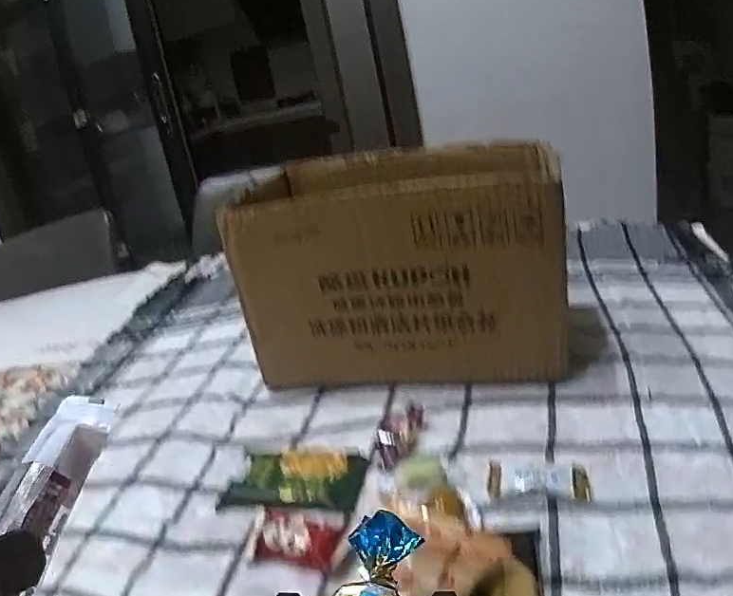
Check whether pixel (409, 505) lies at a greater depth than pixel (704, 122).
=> no
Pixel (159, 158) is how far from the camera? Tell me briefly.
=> Depth: 179.6 cm.
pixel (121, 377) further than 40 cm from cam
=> yes
